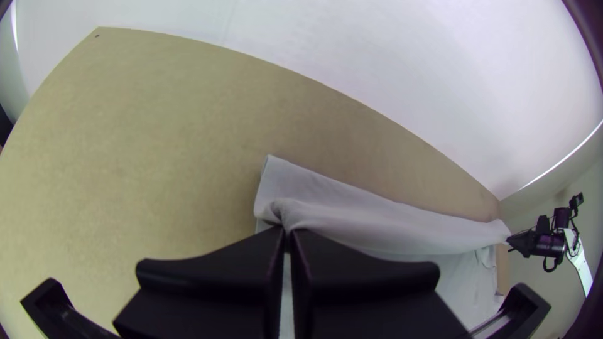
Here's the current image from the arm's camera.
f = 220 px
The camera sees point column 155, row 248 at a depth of 12.2 cm.
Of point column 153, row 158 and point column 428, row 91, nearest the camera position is point column 153, row 158.
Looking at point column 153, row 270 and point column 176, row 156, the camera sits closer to point column 153, row 270.
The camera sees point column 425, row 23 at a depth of 18.0 cm.
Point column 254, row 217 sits 16.3 cm from the camera.
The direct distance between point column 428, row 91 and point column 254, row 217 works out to 31.4 cm.
